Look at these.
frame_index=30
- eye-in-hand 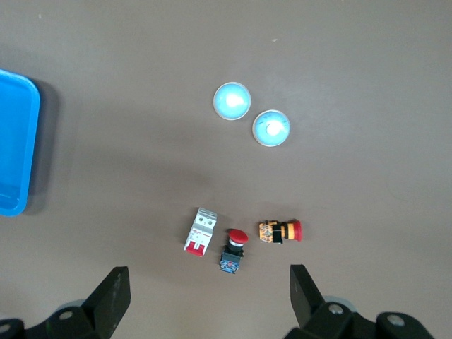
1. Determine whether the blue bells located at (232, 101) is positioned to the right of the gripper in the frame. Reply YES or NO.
YES
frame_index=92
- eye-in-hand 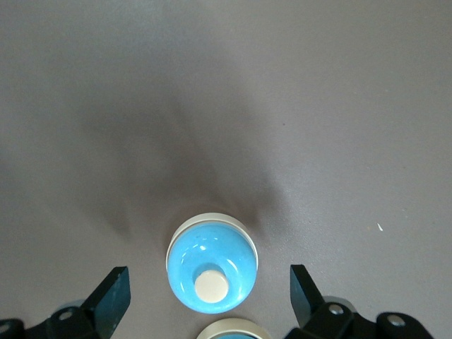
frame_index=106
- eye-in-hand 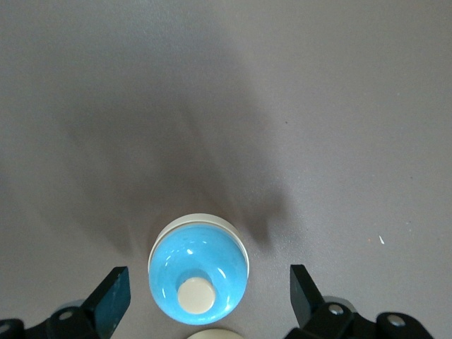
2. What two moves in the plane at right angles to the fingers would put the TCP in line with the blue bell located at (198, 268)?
To point right at the blue bell located at (198, 268), I need to shift 0.2 inches left and 0.4 inches up.
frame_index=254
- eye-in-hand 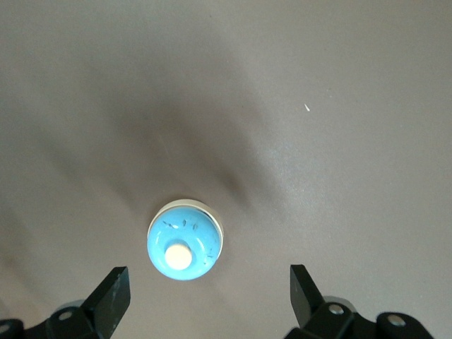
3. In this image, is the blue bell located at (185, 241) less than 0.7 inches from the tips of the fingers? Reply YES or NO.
NO
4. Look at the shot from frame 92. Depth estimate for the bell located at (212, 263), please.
The scene depth at the bell located at (212, 263) is 6.3 inches.
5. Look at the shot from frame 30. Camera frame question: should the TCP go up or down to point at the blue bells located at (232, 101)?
In the wrist camera frame, the gripper points at the blue bells located at (232, 101) by going up.
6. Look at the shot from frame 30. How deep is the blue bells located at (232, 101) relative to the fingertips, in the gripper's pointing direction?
In the gripper's forward direction, the gap from the tips to the blue bells located at (232, 101) measures 11.6 inches.
